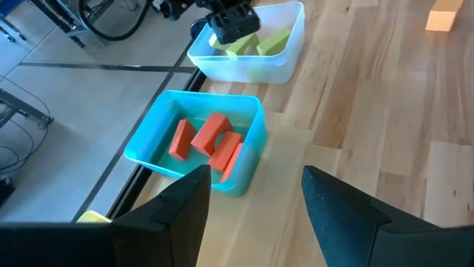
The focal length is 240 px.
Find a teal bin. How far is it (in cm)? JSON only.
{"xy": [178, 104], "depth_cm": 41.1}
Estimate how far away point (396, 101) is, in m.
0.31
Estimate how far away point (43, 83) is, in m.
3.15
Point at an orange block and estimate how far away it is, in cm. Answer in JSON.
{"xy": [216, 125], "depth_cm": 35.5}
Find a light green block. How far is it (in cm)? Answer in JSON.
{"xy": [270, 47], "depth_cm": 40.9}
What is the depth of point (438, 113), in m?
0.28
